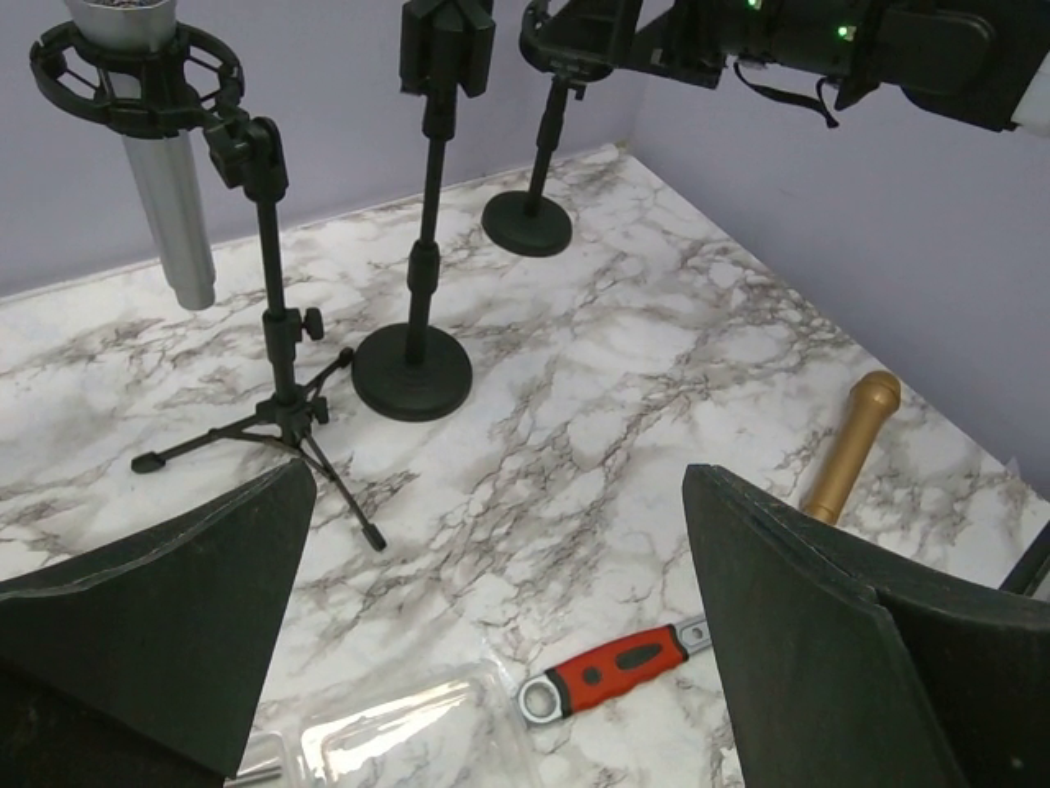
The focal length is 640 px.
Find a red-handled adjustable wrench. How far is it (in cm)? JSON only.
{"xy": [602, 673], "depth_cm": 45.3}
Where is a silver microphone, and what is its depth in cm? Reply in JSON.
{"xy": [184, 247], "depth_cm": 40.3}
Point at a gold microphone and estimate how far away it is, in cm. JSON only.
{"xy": [876, 394], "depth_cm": 66.3}
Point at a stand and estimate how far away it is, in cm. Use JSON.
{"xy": [414, 376], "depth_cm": 57.8}
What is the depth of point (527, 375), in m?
0.630
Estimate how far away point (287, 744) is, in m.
0.398
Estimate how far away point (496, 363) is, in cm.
63.0
